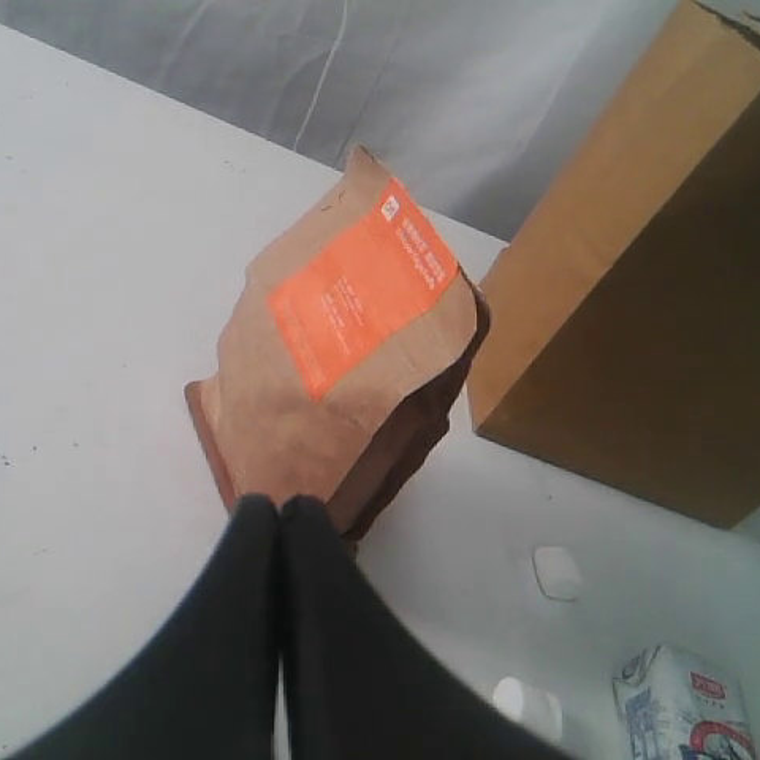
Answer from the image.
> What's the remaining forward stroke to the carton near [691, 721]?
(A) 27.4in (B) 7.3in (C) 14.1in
B
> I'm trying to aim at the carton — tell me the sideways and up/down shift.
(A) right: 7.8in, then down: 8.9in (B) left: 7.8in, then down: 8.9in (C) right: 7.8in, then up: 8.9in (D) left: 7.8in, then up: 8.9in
A
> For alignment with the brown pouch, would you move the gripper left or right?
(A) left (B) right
B
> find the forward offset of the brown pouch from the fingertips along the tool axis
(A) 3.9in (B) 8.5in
B
